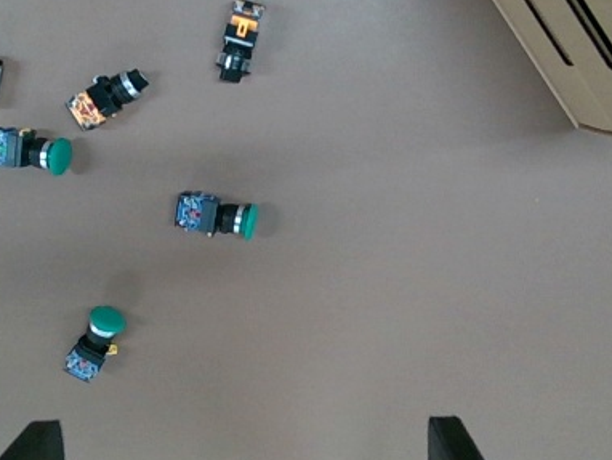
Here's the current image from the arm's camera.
viewer distance to point (31, 393) = 69.7 cm
3D dist point (146, 188) to point (611, 37) = 43.9 cm
line length point (343, 356) to point (76, 374) = 28.8 cm
viewer distance to point (146, 188) = 63.4 cm
depth reading for point (593, 135) = 62.6 cm
further back: point (611, 37) or point (343, 356) = point (343, 356)
depth of point (196, 161) = 62.7 cm
